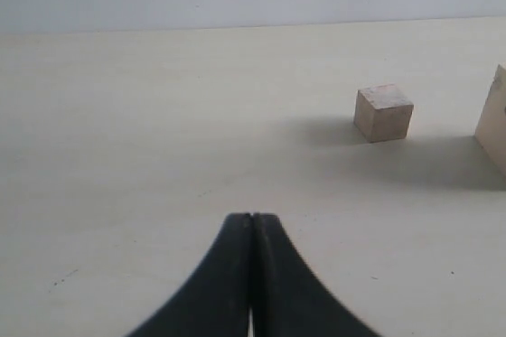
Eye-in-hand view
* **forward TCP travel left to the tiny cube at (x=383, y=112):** 29cm.
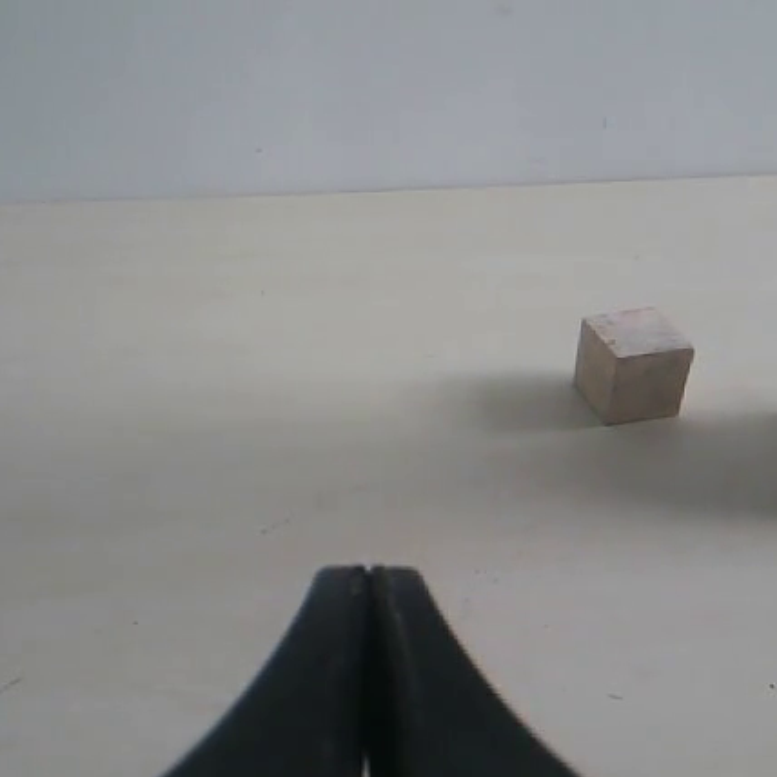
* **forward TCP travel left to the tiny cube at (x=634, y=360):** 29cm.
